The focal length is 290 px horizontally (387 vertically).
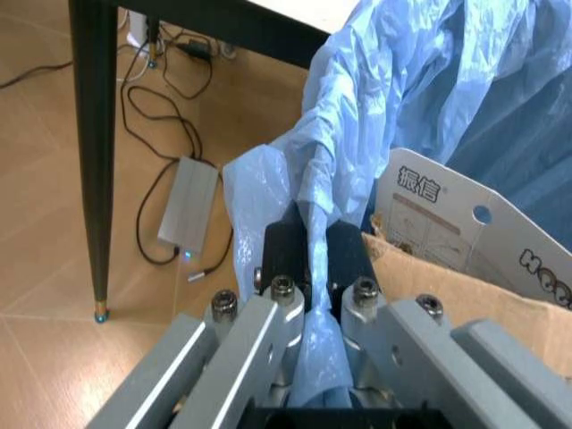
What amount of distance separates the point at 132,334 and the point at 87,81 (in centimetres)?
59.0

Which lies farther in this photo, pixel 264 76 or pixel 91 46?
pixel 264 76

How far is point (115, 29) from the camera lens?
327mm

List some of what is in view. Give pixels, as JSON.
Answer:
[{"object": "brown cardboard box", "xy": [447, 293]}]

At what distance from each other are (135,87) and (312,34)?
104.3 centimetres

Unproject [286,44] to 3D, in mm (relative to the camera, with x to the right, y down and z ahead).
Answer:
(2, -120, 267)

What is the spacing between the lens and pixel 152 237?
0.896 meters

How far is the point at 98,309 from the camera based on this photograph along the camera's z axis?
28.52 inches

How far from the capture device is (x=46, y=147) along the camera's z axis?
0.885 metres

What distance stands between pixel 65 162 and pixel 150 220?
0.950 ft

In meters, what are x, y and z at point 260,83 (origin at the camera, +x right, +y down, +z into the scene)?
(-0.110, -0.459, 1.333)

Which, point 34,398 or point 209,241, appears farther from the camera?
point 209,241

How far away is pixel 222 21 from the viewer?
25.0 cm

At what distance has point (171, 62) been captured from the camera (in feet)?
3.904

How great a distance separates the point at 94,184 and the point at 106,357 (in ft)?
1.484

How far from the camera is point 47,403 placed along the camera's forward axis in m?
0.668

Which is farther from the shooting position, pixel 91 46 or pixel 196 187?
pixel 196 187

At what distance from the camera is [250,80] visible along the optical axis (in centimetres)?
131.8
